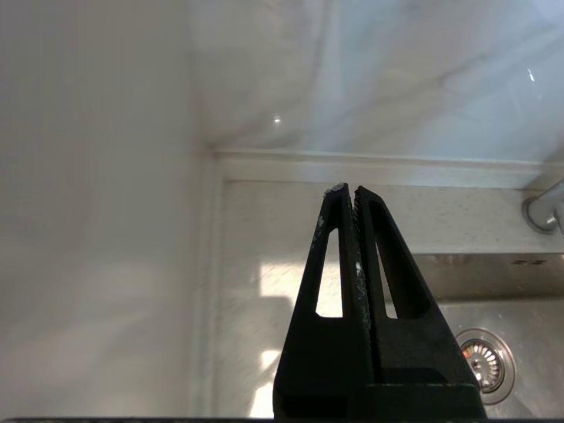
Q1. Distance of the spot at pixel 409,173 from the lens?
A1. 44.4 centimeters

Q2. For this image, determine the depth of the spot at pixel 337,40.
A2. 28.9 centimeters

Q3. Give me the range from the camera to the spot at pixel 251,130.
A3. 36.9 centimeters

